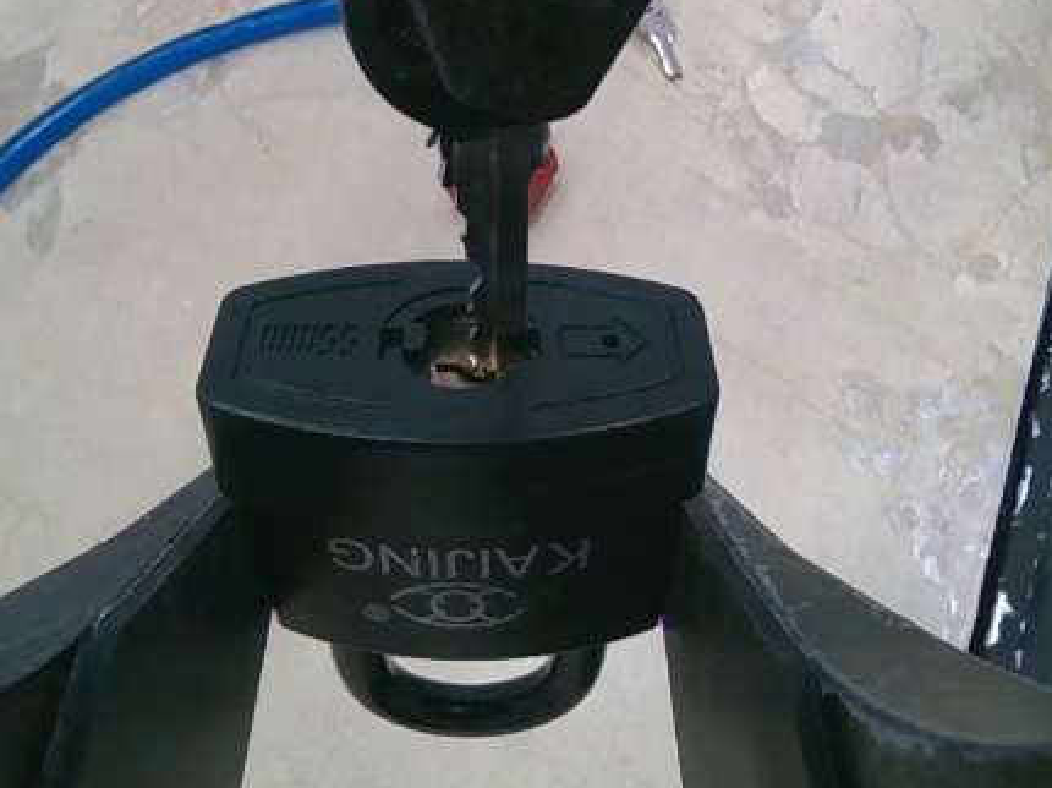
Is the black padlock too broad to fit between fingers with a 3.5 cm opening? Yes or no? yes
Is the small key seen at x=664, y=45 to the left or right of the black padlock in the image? right
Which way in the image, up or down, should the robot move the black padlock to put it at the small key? up
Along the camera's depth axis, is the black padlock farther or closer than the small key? closer
